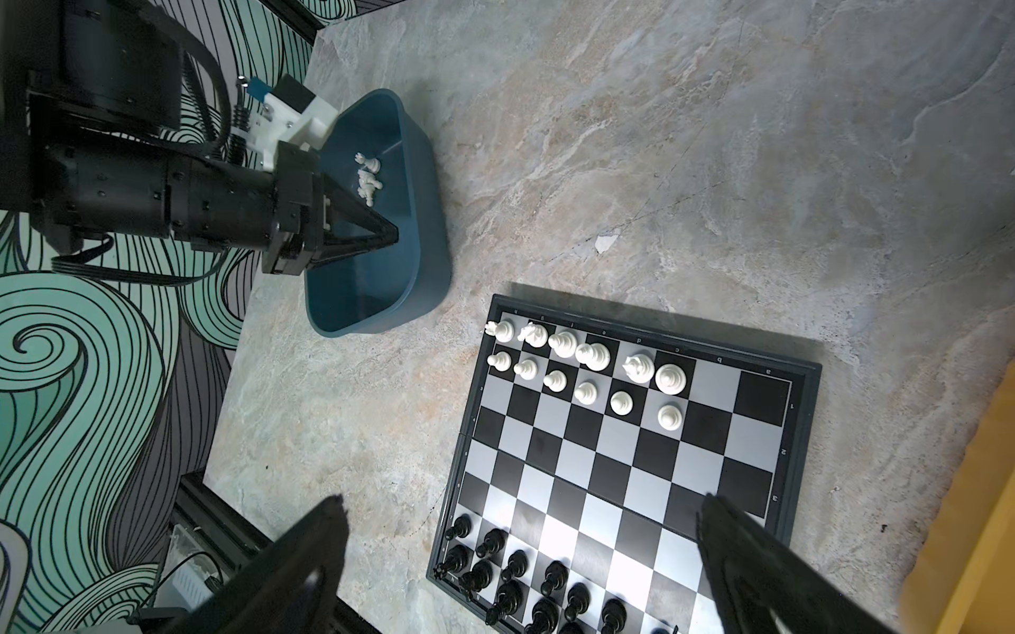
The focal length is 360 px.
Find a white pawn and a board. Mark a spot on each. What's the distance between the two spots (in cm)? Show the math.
White pawn: at (587, 390), depth ≈ 27.5 cm
Board: at (593, 485), depth ≈ 27.0 cm
Offset across the image ≈ 6.6 cm
Depth offset = 27.5 − 27.0 = 0.5 cm
Total distance = √(offset across the image² + depth offset²) = √(6.6² + 0.5²) = 6.6 cm
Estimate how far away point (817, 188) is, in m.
0.26
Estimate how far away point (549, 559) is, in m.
0.28
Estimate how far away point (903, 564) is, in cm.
20.7
